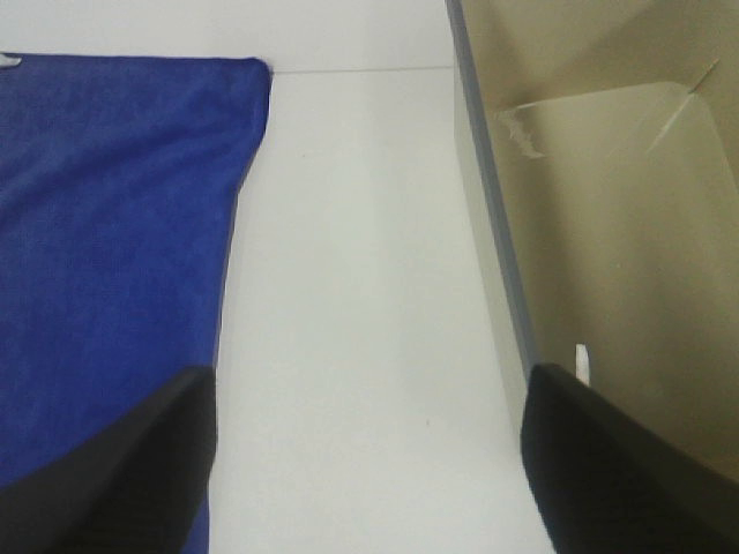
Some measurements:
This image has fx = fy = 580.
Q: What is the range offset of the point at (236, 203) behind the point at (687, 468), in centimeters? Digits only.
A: 44.6
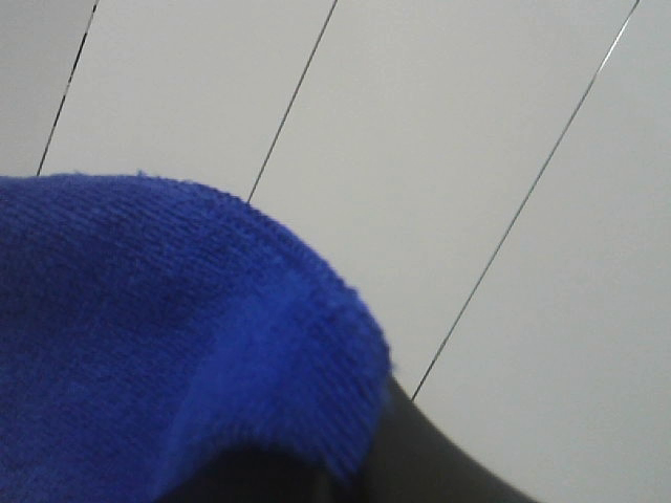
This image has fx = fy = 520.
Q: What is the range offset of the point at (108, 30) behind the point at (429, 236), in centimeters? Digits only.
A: 12.2
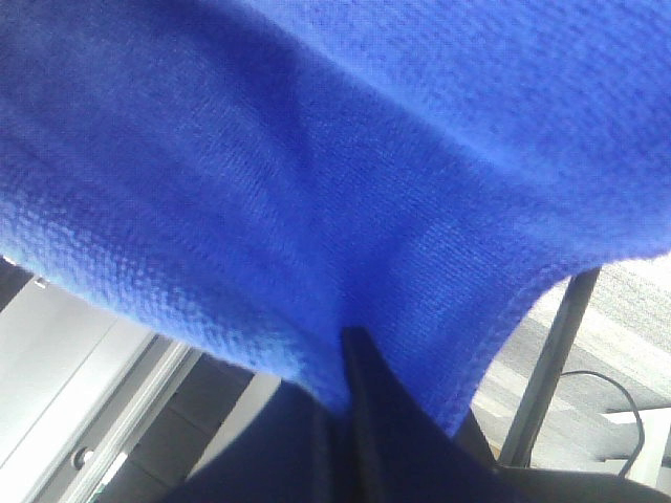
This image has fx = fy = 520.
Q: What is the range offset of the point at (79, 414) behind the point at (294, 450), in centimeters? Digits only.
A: 28.6
